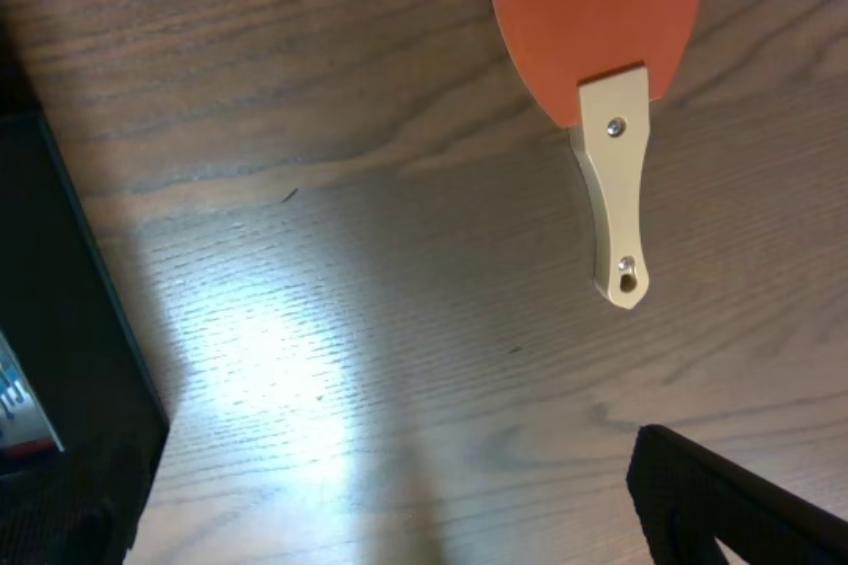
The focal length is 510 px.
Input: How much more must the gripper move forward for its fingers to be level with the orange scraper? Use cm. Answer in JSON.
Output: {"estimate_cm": 18.1}
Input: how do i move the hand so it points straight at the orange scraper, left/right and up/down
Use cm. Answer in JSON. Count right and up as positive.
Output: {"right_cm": 9.5, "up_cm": 7.1}
